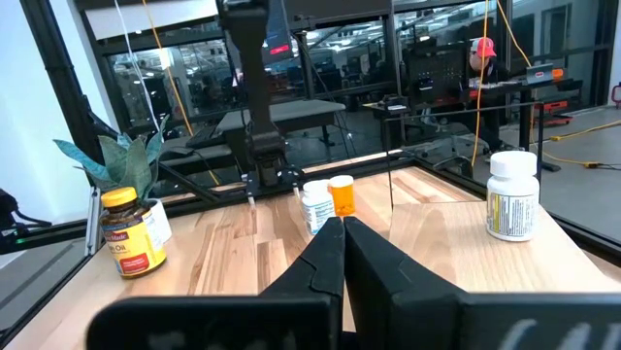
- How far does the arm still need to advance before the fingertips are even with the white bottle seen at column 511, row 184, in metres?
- Around 0.218 m
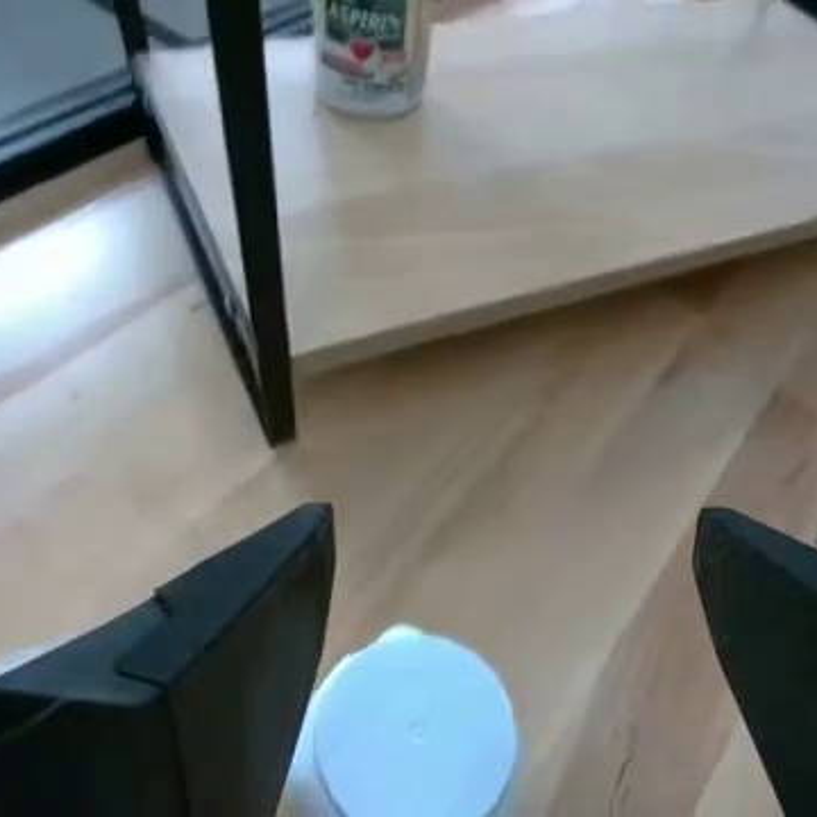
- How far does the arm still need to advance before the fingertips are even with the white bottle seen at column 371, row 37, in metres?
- Around 0.232 m
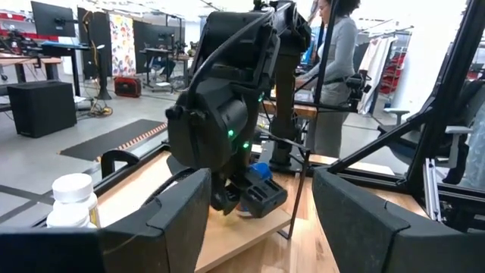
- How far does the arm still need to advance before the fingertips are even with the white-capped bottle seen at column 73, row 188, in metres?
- Around 0.174 m
